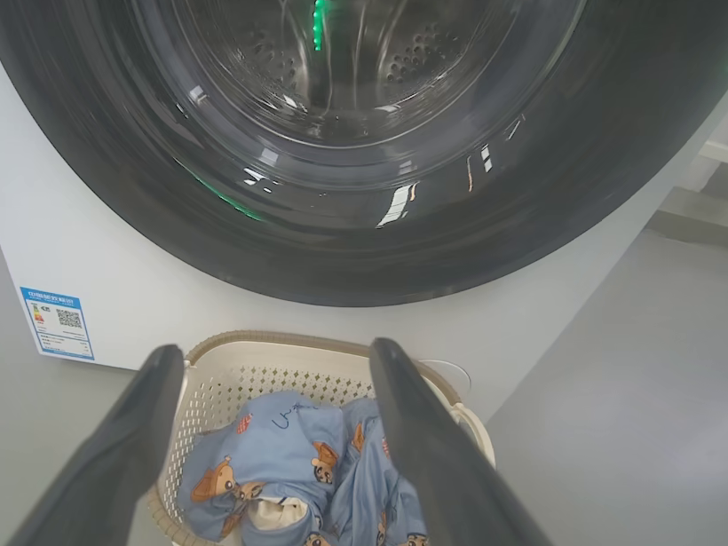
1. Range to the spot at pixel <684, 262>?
128.0 cm.
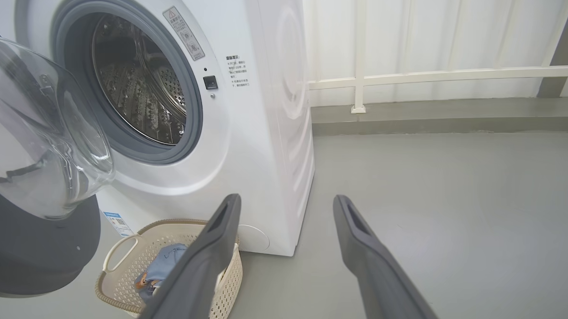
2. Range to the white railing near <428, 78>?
114.0 cm.
